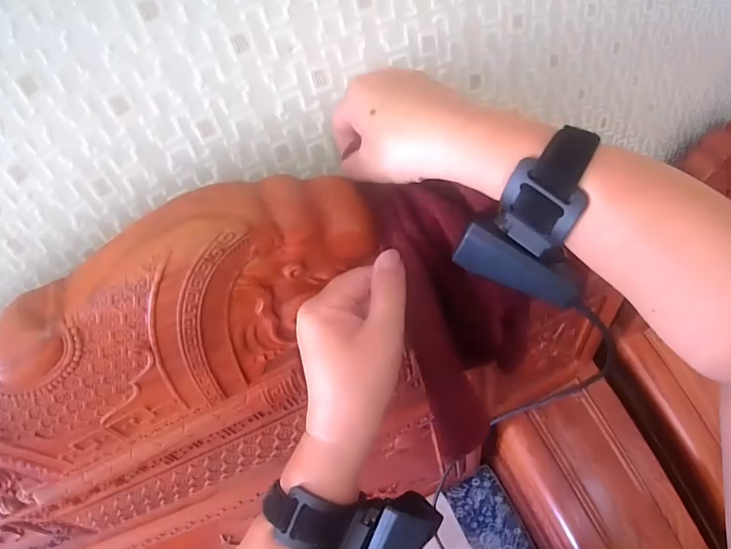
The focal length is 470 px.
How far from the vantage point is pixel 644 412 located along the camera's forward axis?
68.6 cm

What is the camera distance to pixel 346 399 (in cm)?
24.8

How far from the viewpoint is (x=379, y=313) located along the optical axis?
0.26 m

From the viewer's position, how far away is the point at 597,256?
0.648 ft

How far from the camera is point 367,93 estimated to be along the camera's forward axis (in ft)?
0.81

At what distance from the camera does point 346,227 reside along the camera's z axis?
26.8 cm

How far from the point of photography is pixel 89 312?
0.763 ft

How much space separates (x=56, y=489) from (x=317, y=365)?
0.28 m

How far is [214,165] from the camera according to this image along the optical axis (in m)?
0.30

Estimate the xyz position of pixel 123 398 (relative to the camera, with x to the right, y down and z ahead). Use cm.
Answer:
(-16.0, 7.6, 27.4)

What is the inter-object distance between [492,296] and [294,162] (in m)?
0.16

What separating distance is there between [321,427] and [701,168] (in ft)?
1.65

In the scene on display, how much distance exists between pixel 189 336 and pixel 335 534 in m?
0.14

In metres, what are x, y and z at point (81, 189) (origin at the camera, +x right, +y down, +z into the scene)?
(-0.179, -0.060, 0.258)

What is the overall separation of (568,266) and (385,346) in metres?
0.11

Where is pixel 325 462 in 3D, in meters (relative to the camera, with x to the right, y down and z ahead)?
(-0.022, 0.101, 0.242)

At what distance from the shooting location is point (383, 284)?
26.9cm

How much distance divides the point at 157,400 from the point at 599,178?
29.3 centimetres
